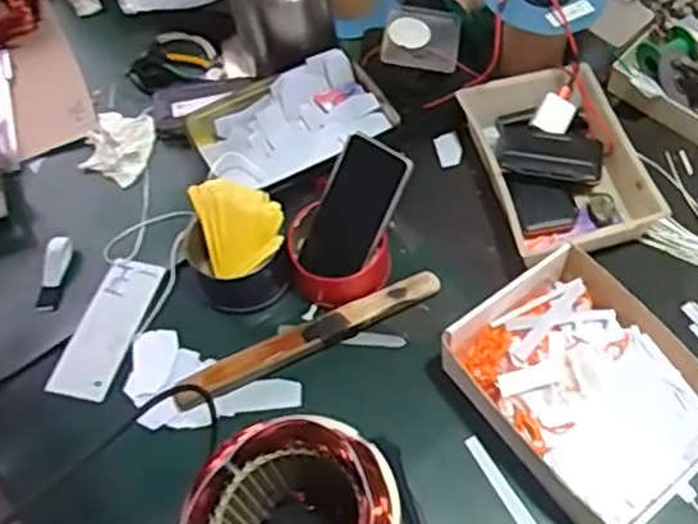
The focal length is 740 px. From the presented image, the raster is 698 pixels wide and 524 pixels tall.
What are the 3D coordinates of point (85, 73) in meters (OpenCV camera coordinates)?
(-0.327, -0.241, 1.005)

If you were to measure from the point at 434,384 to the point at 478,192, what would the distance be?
24.9 centimetres

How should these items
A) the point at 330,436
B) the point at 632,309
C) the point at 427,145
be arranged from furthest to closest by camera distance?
the point at 427,145 > the point at 632,309 > the point at 330,436

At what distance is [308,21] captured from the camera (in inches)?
35.40

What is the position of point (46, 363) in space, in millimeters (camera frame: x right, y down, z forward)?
(-299, 101, 828)

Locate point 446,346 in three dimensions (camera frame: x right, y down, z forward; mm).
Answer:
(94, 80, 707)

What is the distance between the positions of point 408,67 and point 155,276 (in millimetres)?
393

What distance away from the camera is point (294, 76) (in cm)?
90.3

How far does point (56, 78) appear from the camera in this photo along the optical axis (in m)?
1.02

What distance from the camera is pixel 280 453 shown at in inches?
23.51

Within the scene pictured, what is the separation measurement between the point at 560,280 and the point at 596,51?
0.36 m

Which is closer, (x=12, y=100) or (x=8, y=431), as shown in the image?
(x=8, y=431)

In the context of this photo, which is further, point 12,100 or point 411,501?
point 12,100

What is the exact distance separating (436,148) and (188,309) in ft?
1.12

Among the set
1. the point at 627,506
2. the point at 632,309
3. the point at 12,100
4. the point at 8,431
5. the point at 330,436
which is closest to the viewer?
the point at 330,436

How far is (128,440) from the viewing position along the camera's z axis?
2.529ft

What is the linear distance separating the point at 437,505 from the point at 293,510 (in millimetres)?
131

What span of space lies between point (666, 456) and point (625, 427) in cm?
4.5

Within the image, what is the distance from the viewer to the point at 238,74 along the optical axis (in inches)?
38.89

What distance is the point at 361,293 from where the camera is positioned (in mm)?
807

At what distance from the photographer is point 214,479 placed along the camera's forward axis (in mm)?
578

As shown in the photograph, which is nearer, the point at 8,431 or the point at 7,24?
the point at 8,431

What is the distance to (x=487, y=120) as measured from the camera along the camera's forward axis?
0.91 metres
